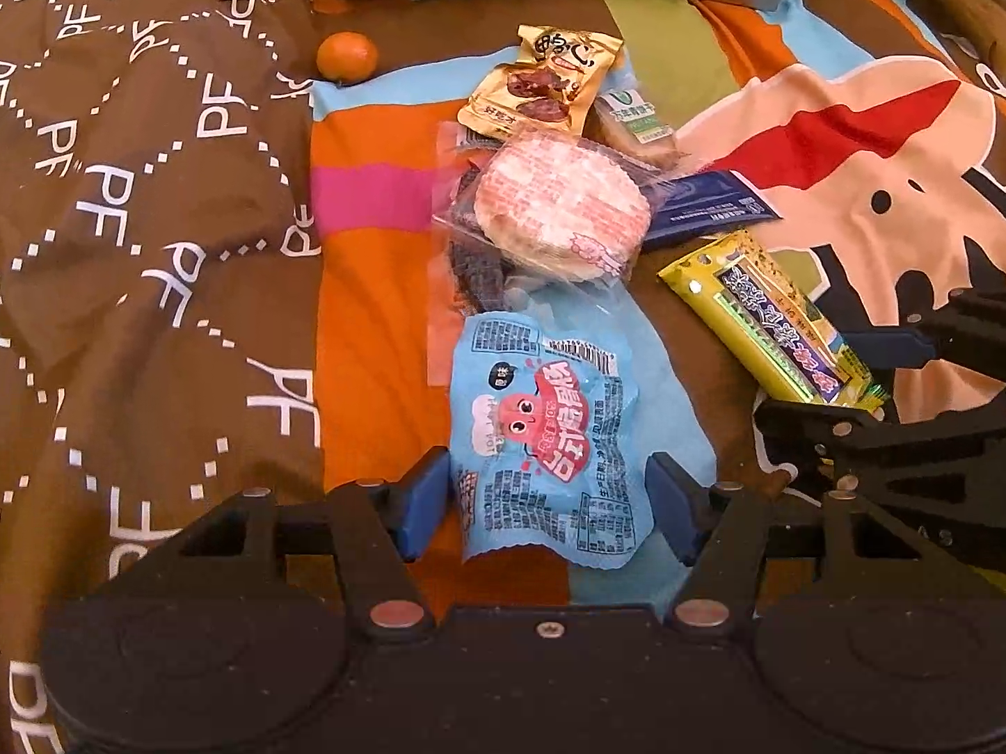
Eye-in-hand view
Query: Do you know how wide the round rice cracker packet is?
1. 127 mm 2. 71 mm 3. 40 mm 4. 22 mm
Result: 2. 71 mm
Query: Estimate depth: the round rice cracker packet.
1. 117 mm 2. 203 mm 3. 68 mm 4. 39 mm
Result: 2. 203 mm
